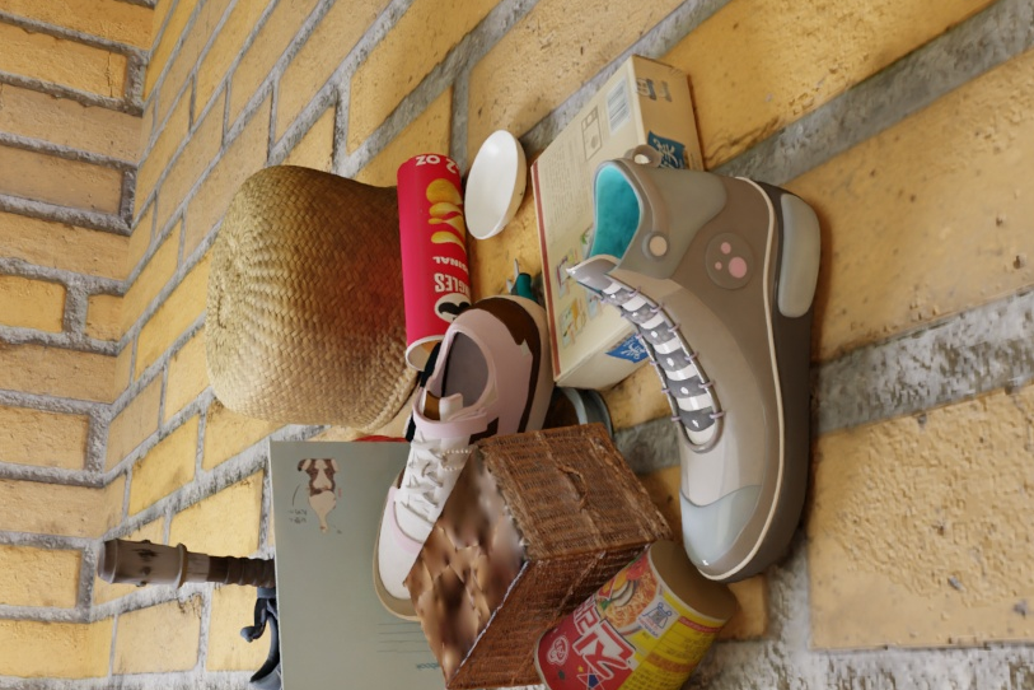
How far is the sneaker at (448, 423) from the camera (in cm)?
93.7
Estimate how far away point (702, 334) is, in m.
0.67
